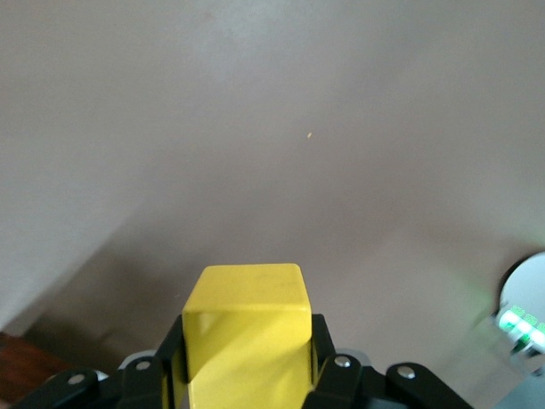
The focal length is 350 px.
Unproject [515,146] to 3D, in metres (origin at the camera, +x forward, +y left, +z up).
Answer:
(0.545, -0.389, 0.093)

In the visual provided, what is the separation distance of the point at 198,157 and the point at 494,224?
0.505 meters

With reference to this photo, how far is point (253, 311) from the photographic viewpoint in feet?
0.414

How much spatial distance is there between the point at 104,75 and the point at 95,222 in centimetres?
19.6

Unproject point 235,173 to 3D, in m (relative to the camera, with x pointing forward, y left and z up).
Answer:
(0.488, 0.052, 0.044)

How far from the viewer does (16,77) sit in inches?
16.13

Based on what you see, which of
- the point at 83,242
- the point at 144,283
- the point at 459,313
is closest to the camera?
the point at 83,242

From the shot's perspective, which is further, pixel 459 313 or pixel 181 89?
pixel 459 313

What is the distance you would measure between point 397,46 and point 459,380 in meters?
0.645

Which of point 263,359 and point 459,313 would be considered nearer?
point 263,359

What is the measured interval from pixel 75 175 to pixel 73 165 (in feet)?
0.043

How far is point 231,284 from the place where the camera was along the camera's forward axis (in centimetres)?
14.5

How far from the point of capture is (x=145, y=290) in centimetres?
51.8

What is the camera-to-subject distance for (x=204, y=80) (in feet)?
1.458

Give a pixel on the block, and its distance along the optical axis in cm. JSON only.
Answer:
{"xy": [246, 338], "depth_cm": 12.8}

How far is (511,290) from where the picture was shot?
60.5 centimetres

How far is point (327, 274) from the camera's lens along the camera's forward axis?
1.841 ft

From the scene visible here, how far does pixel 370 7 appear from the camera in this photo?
44.9 cm
